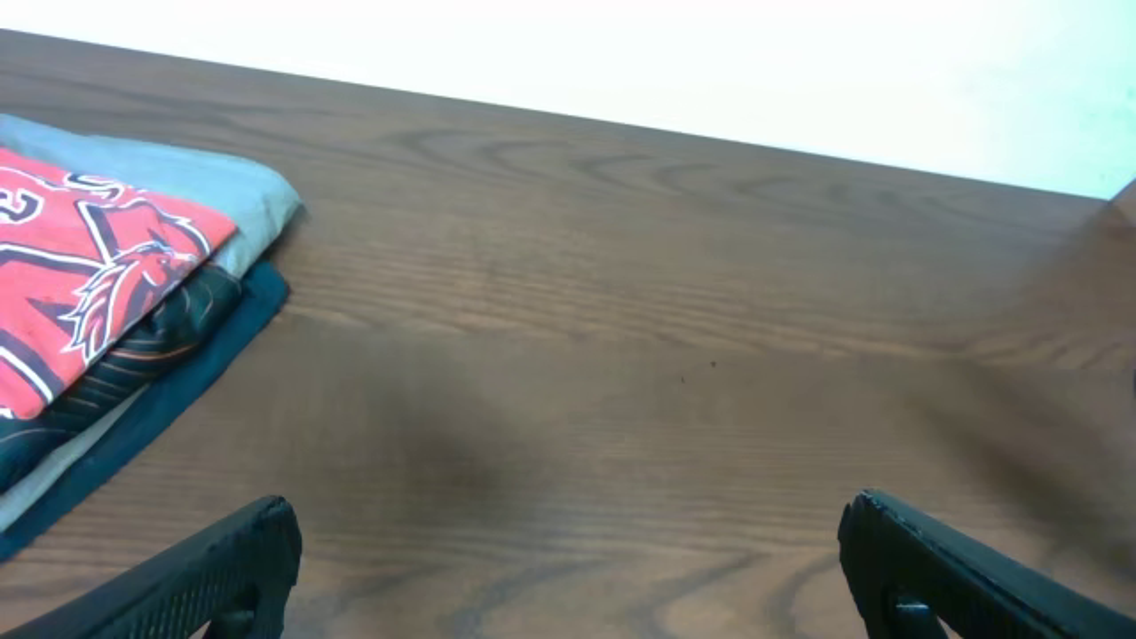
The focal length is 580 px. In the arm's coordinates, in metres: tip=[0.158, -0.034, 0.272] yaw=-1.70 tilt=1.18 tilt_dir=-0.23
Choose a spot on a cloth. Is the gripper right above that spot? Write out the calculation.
Cloth: at (103, 240)
Going straight down, the gripper lands: below the image
Gap right in the image ≈ -0.226 m
Gap up in the image ≈ 0.204 m
Image right, in the arm's axes = (cos(yaw), sin(yaw)) = (cos(-1.70), sin(-1.70)) = (-0.129, -0.992)
Image up, in the arm's axes = (-sin(yaw), cos(yaw)) = (0.992, -0.129)
Move = gap right × image right + gap up × image up = -0.226 × (-0.129, -0.992) + 0.204 × (0.992, -0.129) = (0.232, 0.198) m
Goal = tip + move = (0.158, -0.034) + (0.232, 0.198) = (0.390, 0.164) m
Distance to move = √(0.232² + 0.198²) = 0.305 m
Lined up (within 0.02 m)? 0.305 ≥ 0.02, so no
